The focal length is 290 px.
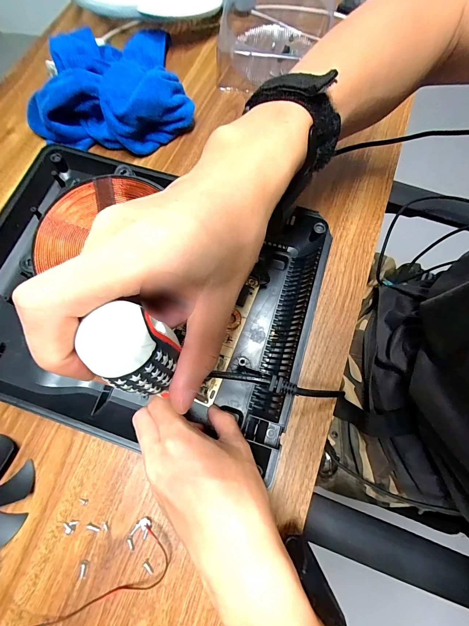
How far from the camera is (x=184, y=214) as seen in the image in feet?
0.417

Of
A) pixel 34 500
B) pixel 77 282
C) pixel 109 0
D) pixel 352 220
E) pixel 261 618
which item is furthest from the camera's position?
pixel 109 0

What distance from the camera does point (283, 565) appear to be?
17.2cm

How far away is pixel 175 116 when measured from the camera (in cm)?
39.2

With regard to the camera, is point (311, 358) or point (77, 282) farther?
point (311, 358)

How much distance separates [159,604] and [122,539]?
6.1 cm

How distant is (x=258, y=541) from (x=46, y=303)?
178mm

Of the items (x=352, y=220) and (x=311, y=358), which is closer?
(x=311, y=358)

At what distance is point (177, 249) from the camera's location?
0.387 feet

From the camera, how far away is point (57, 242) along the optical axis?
0.966 ft

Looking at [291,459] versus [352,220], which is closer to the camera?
[291,459]

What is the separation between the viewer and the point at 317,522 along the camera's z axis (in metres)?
0.346

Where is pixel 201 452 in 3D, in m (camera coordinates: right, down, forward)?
(-0.022, 0.096, 0.200)

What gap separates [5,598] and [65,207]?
36.3 cm

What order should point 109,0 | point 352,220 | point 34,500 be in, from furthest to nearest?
point 109,0
point 352,220
point 34,500

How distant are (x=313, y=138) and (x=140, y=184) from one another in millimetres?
195

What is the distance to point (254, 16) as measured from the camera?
20.15 inches

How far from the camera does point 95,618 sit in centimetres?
24.9

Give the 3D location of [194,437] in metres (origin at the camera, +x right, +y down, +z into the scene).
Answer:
(-0.028, 0.088, 0.206)

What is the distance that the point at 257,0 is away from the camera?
511mm

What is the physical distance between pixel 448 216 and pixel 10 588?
721mm

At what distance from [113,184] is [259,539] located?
0.333 m

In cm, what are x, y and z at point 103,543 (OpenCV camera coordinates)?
(-12.0, 21.2, 26.7)
